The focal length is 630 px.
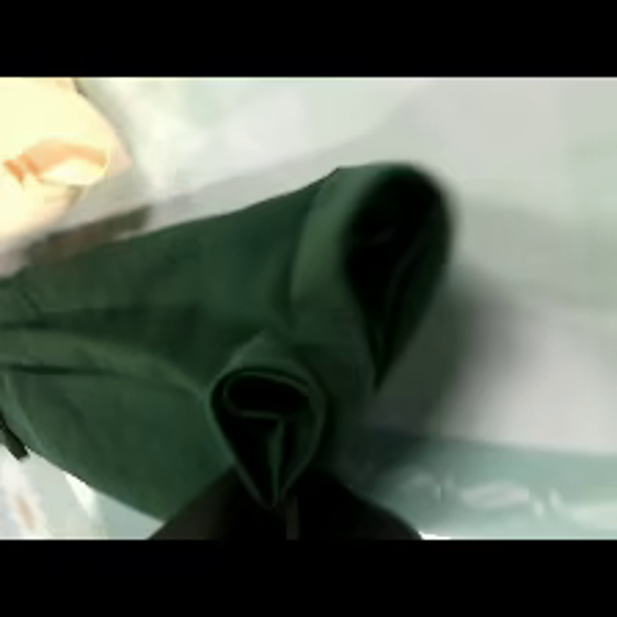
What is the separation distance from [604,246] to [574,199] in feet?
0.042

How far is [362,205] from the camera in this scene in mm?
183

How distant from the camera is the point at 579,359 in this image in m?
0.160

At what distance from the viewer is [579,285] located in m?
0.154

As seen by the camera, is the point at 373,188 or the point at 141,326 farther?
the point at 141,326

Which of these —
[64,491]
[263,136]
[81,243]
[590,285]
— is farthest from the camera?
[64,491]

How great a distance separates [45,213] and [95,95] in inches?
2.37

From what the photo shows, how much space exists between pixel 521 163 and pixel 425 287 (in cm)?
4.6

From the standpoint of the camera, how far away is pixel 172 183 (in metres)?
0.264

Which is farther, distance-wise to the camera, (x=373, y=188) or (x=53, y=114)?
(x=53, y=114)

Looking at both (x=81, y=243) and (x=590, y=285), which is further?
(x=81, y=243)

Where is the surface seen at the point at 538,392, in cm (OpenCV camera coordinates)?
(7.4, 1.4, 17.3)

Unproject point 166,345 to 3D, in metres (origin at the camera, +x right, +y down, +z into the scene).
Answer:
(-0.044, 0.001, 0.277)

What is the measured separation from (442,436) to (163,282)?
13.8 centimetres

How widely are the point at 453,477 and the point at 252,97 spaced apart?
14.2 cm

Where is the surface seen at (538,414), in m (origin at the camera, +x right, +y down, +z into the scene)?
(0.075, 0.020, 0.175)

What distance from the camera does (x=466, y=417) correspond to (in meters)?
0.195

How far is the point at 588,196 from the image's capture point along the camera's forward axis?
145mm

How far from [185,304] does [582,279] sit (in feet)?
0.519

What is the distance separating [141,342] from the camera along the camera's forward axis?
0.952ft

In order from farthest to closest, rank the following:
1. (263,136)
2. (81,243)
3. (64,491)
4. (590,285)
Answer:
(64,491)
(81,243)
(263,136)
(590,285)

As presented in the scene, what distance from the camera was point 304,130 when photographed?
0.200 meters

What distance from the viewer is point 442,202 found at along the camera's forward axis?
17.4cm
